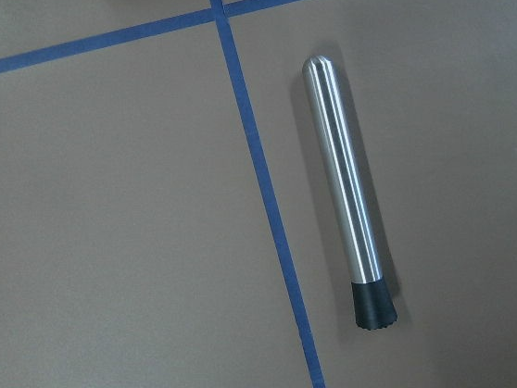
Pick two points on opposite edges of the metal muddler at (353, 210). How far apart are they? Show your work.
Actual size ≈ 20.6 cm
Edges: (320, 56), (378, 327)
Apparent size = √((378 − 320)² + (327 − 56)²) = 277 px
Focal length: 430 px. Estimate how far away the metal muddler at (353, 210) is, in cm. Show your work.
Distance = focal length × actual size ÷ apparent size = 430 × 20.6 ÷ 277 = 32.0 cm
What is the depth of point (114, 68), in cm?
32.0
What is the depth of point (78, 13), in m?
0.315
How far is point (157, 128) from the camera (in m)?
0.325
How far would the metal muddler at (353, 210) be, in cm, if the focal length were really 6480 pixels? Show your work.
Distance = focal length × actual size ÷ apparent size = 6480 × 20.6 ÷ 277 = 481.9 cm
